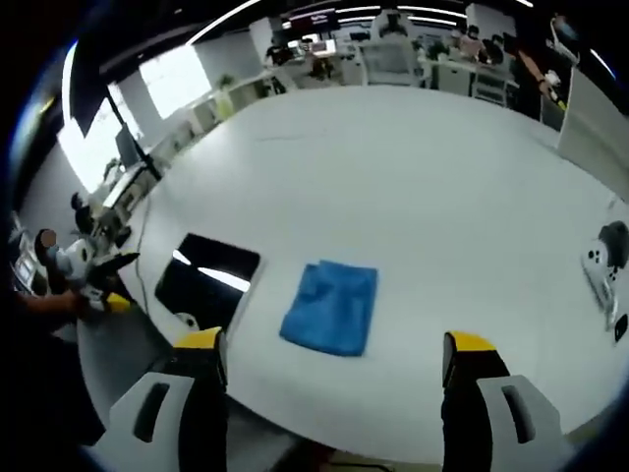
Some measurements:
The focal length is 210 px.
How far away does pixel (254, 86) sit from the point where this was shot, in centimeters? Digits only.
327.6

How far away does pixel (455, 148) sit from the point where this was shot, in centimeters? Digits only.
38.3

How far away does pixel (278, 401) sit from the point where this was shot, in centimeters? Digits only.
18.4

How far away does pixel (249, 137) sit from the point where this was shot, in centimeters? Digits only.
62.5

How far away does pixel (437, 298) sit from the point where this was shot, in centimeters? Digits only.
21.9

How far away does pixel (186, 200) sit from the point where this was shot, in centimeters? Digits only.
47.9

